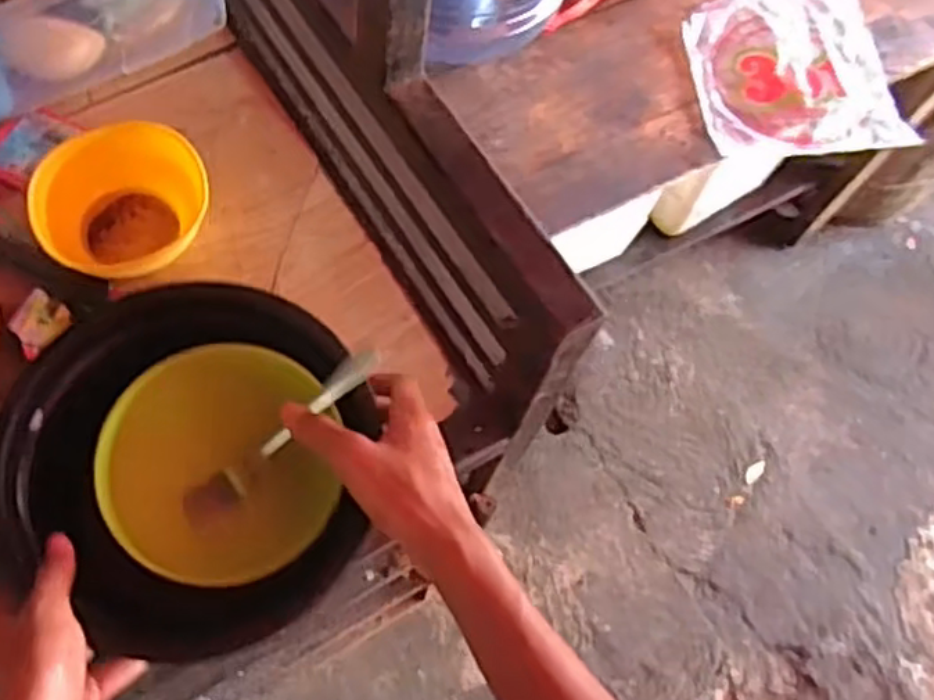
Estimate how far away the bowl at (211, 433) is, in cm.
57.6
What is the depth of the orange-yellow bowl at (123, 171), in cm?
69.5
